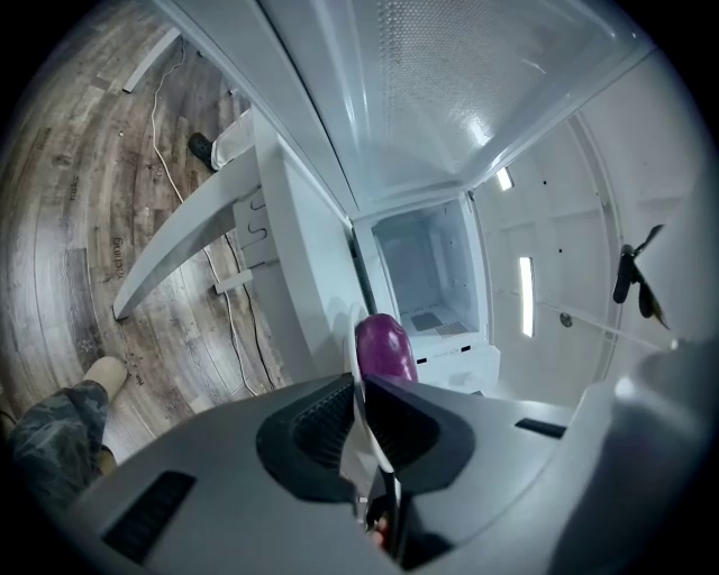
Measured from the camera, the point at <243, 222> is 132 mm away.
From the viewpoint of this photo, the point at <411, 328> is 434 mm away.
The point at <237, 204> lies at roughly 131 mm from the camera.
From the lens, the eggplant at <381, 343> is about 139 mm away.
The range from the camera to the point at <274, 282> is 136 mm.
